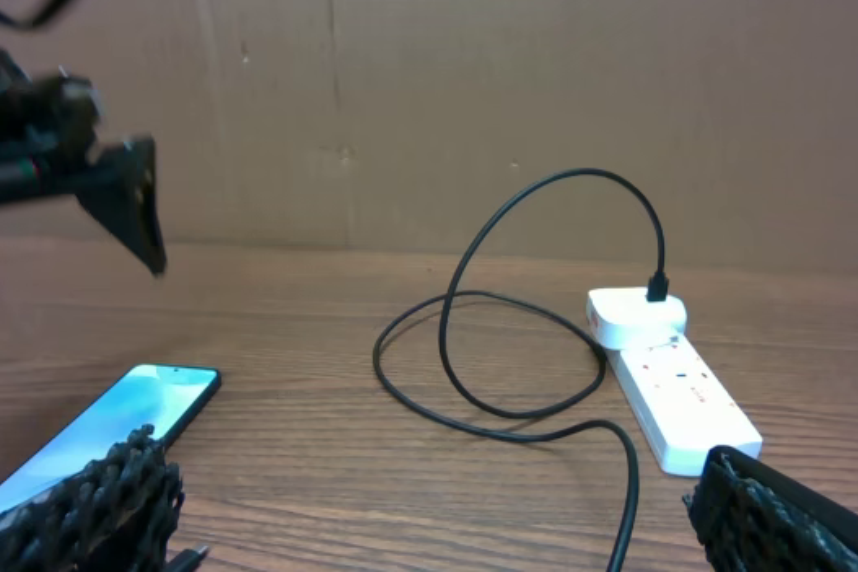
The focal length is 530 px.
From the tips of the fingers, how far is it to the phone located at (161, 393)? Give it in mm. 356 millimeters
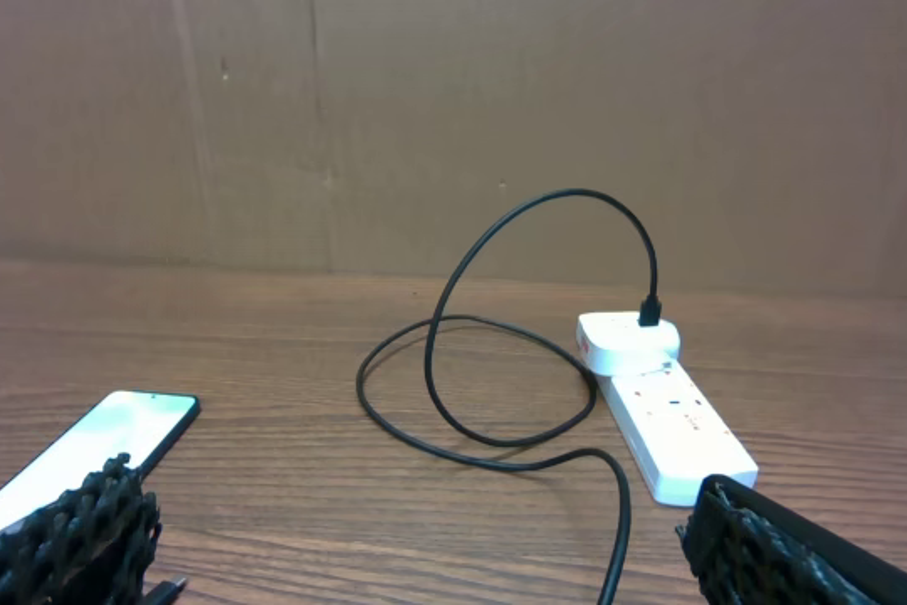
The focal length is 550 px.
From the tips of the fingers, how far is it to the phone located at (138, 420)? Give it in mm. 357 millimeters
